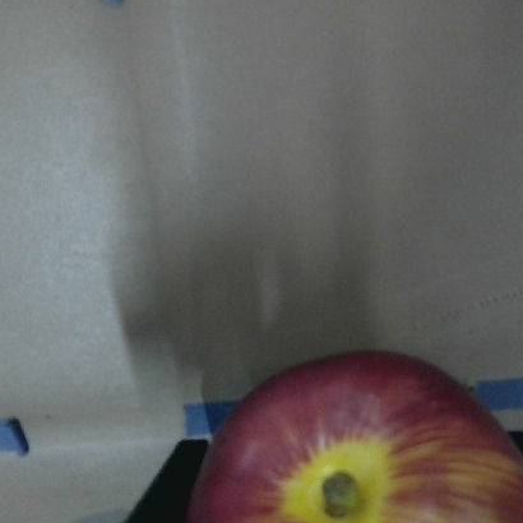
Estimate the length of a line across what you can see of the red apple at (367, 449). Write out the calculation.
Actual size ≈ 6.8 cm
Endpoints: (209, 449), (515, 449)
Size in the image = 515 − 209 = 306 px
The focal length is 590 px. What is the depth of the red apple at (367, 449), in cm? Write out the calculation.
Depth = focal length × actual size ÷ size in the image = 590 × 6.8 ÷ 306 = 13.1 cm
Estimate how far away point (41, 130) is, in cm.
12.0
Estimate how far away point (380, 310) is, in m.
0.14
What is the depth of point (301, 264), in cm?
13.6
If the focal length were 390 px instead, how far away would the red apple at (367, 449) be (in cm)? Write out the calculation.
Depth = focal length × actual size ÷ size in the image = 390 × 6.8 ÷ 306 = 8.7 cm
